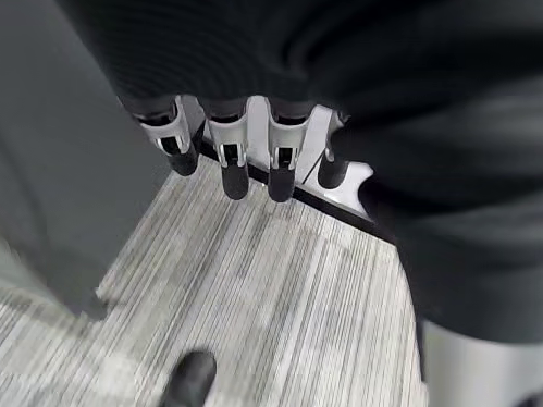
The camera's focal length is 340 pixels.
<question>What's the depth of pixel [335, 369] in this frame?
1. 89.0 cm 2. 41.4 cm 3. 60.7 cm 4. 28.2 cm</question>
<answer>3</answer>
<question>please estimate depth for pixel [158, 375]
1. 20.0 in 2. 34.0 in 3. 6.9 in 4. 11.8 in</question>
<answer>1</answer>
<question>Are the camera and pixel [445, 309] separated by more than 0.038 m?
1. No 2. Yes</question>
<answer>2</answer>
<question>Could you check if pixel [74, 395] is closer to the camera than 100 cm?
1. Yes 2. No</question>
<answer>1</answer>
